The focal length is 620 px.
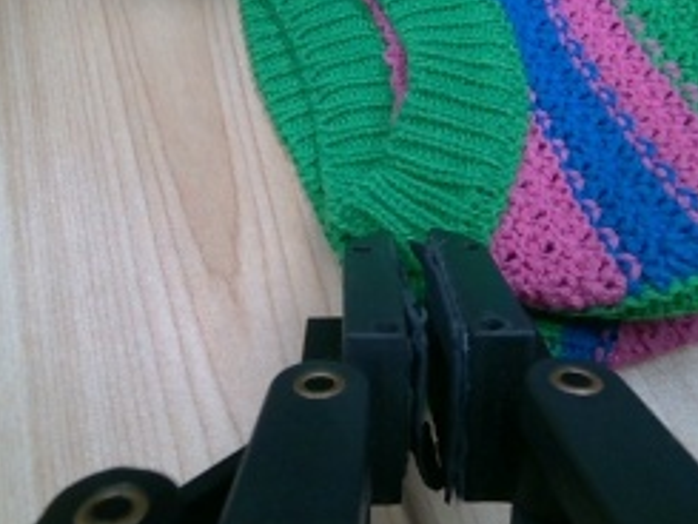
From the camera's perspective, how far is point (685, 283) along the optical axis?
9.3cm

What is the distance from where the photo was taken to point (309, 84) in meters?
0.131

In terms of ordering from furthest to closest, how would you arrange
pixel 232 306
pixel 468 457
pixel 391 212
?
pixel 232 306 → pixel 391 212 → pixel 468 457

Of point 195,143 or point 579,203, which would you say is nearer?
point 579,203

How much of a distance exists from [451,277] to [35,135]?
0.339 feet

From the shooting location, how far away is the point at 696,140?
0.335 feet

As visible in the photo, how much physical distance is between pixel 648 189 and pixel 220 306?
0.078m

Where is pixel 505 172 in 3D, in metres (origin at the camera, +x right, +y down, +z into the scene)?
(0.027, -0.016, 0.107)

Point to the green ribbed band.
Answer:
(386,112)

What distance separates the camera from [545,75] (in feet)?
0.379

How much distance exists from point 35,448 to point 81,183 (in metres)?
0.053

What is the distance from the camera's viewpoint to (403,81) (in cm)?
12.2

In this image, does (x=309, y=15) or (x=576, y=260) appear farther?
(x=309, y=15)

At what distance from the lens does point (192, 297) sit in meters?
0.118

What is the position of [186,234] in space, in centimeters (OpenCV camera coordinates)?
(-3.2, -0.5, 12.3)

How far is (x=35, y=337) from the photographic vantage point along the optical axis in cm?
11.6

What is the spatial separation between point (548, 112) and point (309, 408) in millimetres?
77

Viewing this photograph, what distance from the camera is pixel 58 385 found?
0.112m
